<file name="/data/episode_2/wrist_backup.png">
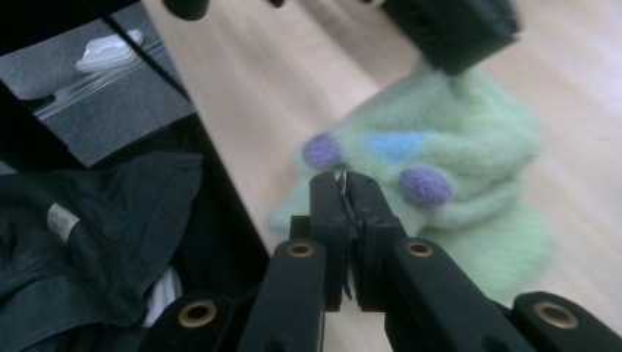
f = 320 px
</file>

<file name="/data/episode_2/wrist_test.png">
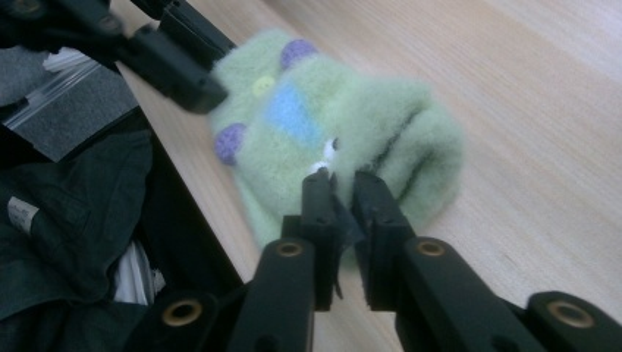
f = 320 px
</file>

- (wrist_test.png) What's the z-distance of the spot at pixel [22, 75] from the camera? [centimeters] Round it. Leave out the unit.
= 118
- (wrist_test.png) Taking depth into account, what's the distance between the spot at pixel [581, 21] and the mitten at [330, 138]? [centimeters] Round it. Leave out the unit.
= 15
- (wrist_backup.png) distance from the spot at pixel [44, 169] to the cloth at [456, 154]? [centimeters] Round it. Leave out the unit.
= 48
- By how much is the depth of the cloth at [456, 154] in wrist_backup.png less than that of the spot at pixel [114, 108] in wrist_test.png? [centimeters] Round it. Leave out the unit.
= 91
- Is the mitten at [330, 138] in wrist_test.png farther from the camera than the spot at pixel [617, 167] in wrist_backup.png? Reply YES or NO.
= NO.
